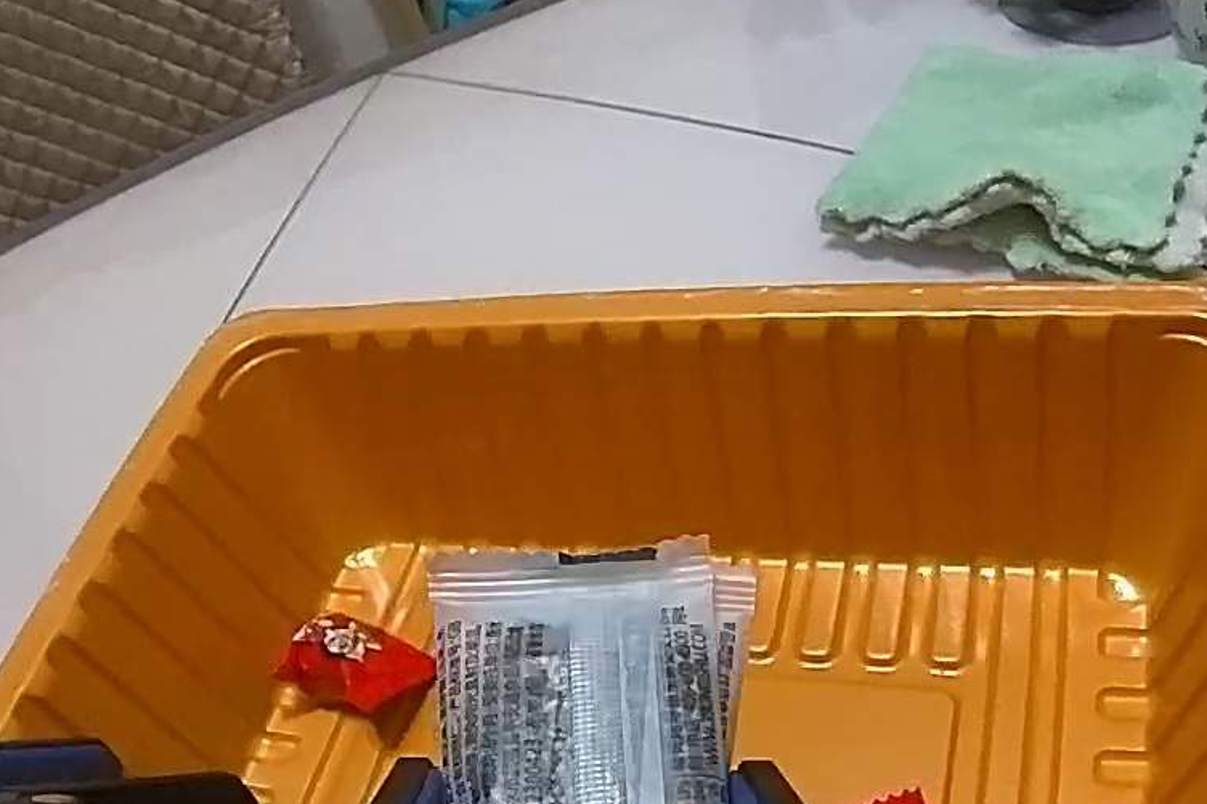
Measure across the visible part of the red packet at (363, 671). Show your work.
True size ≈ 3.4 cm
Endpoints: (290, 639), (413, 694)
Size in pixels = √((413 − 290)² + (694 − 639)²) = 135 px
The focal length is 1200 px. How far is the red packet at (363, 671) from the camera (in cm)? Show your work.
Distance from the camera = focal length × true size / size in pixels = 1200 × 3.4 / 135 = 30.2 cm
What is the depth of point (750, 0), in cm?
53.1
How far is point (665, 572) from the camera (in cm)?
15.5
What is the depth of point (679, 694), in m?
0.14
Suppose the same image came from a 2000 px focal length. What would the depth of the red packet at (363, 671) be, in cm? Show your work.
Distance from the camera = focal length × true size / size in pixels = 2000 × 3.4 / 135 = 50.4 cm
